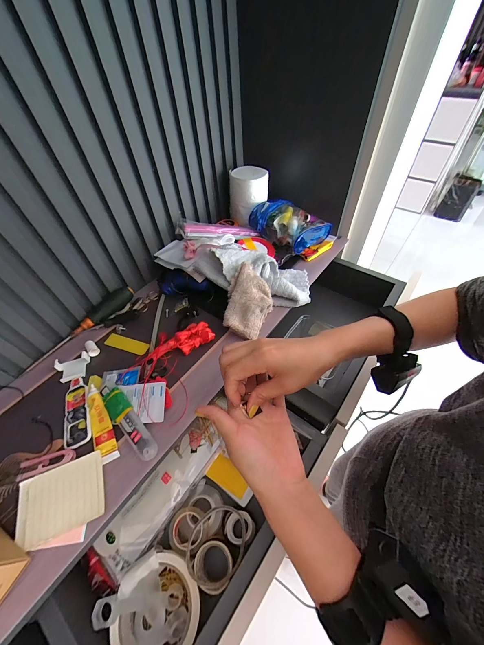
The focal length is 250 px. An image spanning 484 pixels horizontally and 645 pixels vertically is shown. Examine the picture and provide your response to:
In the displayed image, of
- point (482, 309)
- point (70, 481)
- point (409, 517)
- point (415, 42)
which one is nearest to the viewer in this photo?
point (409, 517)

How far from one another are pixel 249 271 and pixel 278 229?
6.37 inches

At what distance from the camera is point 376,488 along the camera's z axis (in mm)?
336

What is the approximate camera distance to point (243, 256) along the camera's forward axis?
0.476 metres

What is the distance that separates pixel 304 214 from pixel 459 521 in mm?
538

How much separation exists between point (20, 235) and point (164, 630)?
1.762 ft

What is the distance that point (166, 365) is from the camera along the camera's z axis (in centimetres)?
41.5

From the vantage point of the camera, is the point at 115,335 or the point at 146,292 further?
the point at 146,292

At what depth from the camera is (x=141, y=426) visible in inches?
13.64

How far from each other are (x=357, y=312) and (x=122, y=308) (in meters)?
0.565

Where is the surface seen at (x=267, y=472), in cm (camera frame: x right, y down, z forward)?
(2.4, 14.1, 24.0)

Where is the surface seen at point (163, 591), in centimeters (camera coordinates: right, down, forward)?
(-10.2, 35.2, 33.4)

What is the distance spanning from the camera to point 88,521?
0.961 ft

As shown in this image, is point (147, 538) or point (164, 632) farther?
point (147, 538)

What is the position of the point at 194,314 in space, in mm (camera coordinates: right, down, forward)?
(-88, -15, 475)

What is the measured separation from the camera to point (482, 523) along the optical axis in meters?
0.206

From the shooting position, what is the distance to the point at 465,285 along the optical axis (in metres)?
0.322

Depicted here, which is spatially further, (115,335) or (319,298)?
(319,298)

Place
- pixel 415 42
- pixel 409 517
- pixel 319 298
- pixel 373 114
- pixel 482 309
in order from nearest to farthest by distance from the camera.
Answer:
pixel 409 517 < pixel 482 309 < pixel 415 42 < pixel 373 114 < pixel 319 298

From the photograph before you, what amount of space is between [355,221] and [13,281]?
652mm

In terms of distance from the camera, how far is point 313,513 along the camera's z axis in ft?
0.774

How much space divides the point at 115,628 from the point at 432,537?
0.373 metres

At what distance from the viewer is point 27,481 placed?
12.49 inches
